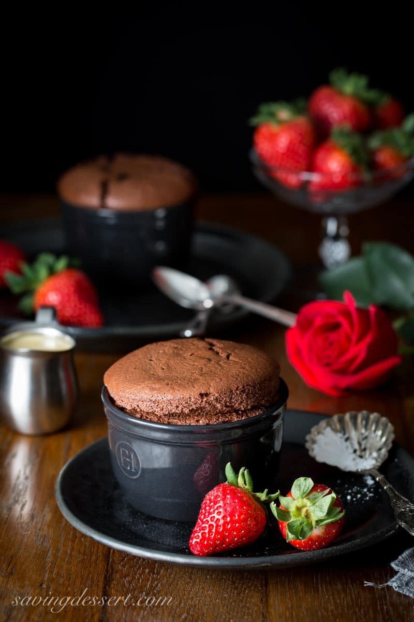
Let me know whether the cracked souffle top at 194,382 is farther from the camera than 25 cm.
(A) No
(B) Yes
B
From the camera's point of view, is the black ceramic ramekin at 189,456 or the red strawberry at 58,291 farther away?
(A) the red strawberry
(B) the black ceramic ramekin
A
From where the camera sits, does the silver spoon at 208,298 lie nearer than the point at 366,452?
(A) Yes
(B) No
B
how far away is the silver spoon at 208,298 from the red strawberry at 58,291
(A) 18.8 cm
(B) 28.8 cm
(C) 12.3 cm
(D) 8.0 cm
C
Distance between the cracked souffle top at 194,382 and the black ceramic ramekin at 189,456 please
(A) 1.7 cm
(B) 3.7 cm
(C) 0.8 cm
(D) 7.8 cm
B
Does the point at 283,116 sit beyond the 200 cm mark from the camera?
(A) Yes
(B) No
B
